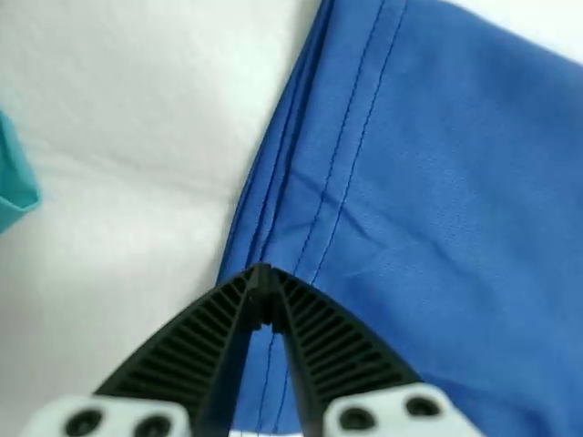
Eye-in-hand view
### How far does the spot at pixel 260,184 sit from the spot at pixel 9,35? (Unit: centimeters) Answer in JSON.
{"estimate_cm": 9.0}

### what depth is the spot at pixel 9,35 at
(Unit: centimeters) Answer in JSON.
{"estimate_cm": 12.6}

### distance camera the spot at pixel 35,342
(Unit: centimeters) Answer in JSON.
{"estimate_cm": 15.7}

